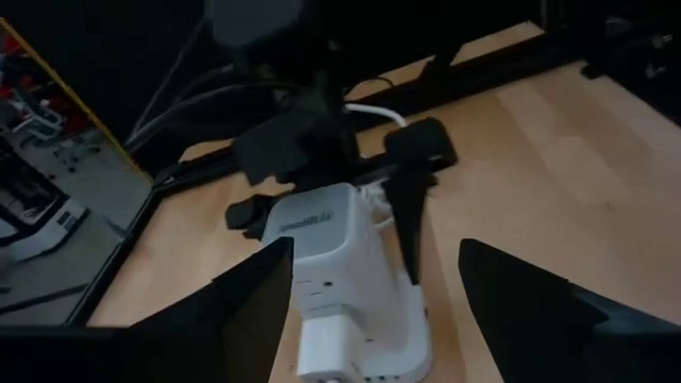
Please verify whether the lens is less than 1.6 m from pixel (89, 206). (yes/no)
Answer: no
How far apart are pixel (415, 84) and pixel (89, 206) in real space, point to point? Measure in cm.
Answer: They're about 353.3 cm apart.
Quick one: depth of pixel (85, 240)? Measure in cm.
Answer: That's 272.1 cm.
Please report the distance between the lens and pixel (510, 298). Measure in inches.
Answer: 3.1 in.
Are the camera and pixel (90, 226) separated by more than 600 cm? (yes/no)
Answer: no
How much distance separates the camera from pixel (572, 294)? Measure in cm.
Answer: It's roughly 6.8 cm from the lens.
